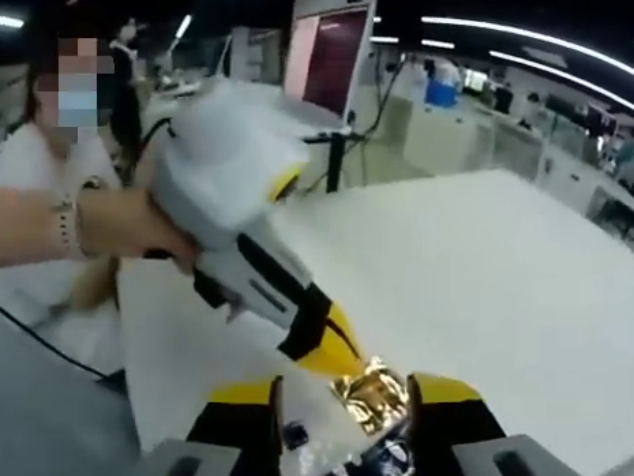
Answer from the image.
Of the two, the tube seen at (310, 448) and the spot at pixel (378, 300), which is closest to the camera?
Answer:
The tube seen at (310, 448)
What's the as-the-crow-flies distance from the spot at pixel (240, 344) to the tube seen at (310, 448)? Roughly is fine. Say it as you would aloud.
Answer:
One hundred twenty-seven millimetres
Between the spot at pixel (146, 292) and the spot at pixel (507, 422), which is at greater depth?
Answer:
The spot at pixel (146, 292)
